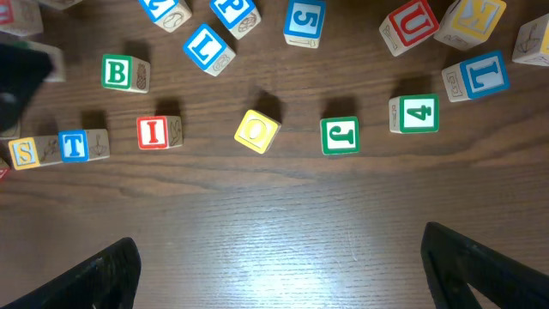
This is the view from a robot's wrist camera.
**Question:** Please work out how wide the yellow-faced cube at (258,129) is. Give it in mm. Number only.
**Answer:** 31

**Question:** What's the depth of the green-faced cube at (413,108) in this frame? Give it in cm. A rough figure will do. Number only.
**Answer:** 22

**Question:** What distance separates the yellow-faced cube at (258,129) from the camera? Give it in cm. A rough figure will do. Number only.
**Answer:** 24

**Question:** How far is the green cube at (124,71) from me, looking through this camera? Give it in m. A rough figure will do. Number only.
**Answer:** 0.25

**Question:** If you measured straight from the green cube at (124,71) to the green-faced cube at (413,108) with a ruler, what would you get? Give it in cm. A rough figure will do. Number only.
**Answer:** 25

